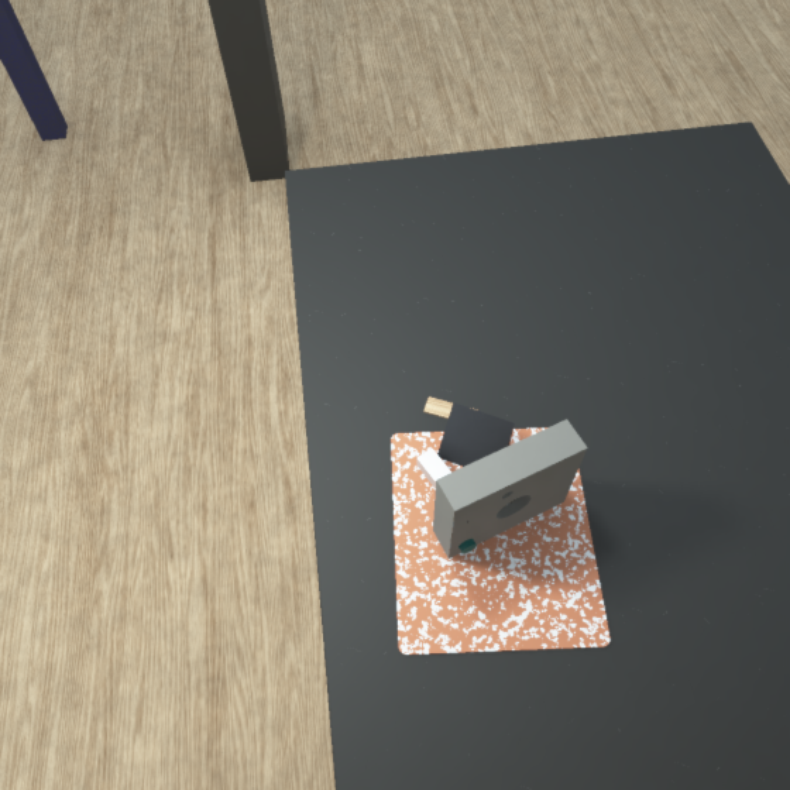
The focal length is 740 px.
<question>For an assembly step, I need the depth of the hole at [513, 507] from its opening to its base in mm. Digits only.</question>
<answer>14</answer>
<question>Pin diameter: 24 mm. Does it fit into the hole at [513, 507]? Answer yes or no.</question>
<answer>yes</answer>
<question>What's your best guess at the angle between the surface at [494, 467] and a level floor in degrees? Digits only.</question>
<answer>0</answer>
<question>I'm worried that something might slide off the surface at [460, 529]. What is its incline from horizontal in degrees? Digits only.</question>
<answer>90</answer>
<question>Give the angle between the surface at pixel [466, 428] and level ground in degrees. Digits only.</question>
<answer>44</answer>
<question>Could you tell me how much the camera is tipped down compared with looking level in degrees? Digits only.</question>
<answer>58</answer>
